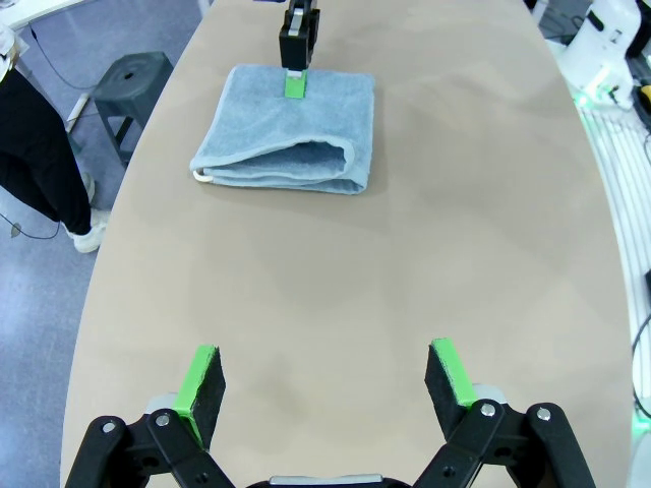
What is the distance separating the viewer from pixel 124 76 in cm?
112.5

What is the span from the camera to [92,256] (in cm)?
129.8

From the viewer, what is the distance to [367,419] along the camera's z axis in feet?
0.945

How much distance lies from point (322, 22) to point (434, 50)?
17.5 cm

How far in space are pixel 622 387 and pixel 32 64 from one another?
3.405 m

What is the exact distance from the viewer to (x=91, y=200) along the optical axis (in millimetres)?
1380

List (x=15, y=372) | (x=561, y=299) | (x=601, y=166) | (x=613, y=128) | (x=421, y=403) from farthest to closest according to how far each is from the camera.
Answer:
(x=15, y=372) → (x=613, y=128) → (x=601, y=166) → (x=561, y=299) → (x=421, y=403)

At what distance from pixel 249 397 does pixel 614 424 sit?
37.6cm

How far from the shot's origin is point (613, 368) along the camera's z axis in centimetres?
29.3

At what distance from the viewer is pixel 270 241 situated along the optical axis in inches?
13.83

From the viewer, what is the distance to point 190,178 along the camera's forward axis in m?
0.382

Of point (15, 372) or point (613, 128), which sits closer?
point (613, 128)

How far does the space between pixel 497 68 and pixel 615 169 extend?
0.361m

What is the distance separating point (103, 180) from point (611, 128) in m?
1.835

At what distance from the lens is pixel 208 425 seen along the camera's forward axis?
105mm

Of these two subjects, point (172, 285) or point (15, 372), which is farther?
point (15, 372)

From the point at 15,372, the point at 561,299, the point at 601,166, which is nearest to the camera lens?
the point at 561,299

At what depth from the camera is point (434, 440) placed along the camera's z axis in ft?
0.915

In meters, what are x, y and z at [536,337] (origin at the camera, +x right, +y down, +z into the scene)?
(0.206, 0.084, 0.311)

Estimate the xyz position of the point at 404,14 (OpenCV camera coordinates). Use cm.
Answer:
(13.0, -38.3, 50.5)

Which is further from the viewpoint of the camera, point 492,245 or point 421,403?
point 492,245

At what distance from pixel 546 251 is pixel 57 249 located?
169.9 centimetres

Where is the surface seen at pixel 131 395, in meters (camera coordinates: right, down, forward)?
(-0.179, 0.135, 0.293)
